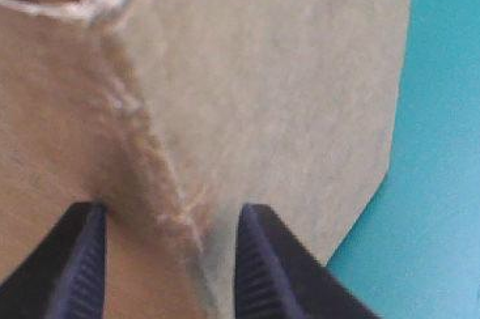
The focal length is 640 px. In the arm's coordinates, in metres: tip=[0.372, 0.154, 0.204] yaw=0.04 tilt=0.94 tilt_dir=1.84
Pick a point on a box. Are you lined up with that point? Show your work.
Box: at (134, 4)
Where the gripper would land, going straight down: (170, 249)
Offset right in the image: about 0.013 m, after correcting for the viewing angle (in raw pixels, the point is left of the landing spot)
Offset up in the image: about 0.014 m
Image right, in the arm's axes = (cos(yaw), sin(yaw)) = (cos(0.04), sin(0.04)) = (0.999, 0.040)
Image up, in the arm's axes = (-sin(yaw), cos(yaw)) = (-0.040, 0.999)
Move = offset right * image right + offset up * image up = 0.013 * (0.999, 0.040) + 0.014 * (-0.040, 0.999) = (0.012, 0.015) m
Goal = tip + move = (0.372, 0.154) + (0.012, 0.015) = (0.384, 0.169) m
Length of the move = sqrt(0.012^2 + 0.015^2) = 0.019 m
Lined up (within 0.02 m)? 0.019 < 0.02, so yes
